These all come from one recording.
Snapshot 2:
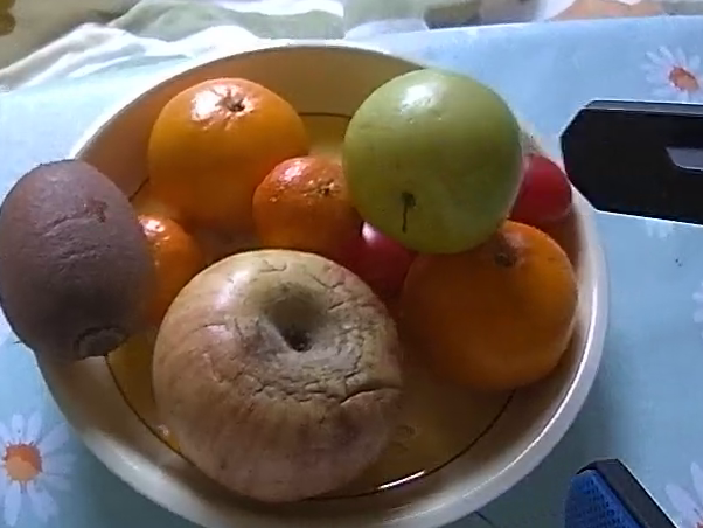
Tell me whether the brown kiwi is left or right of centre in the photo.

left

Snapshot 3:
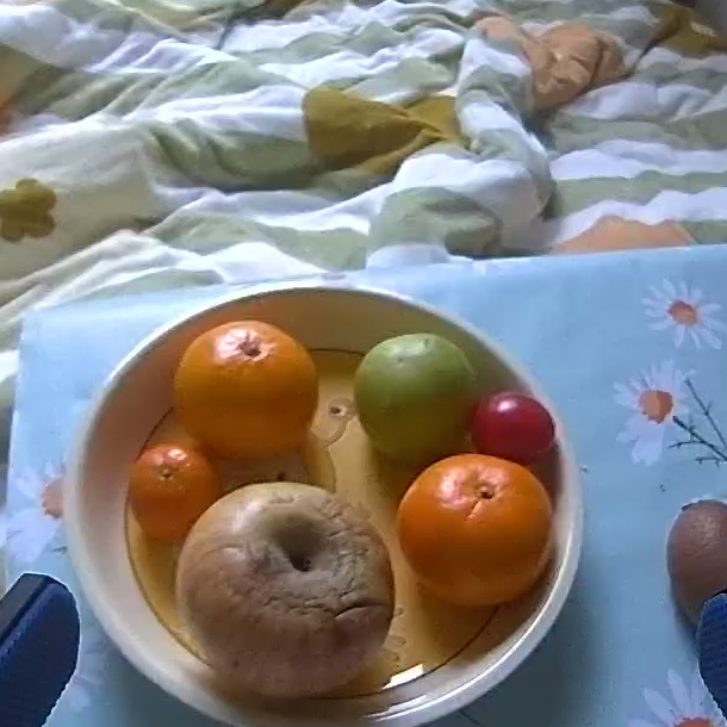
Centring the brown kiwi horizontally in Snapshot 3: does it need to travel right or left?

left

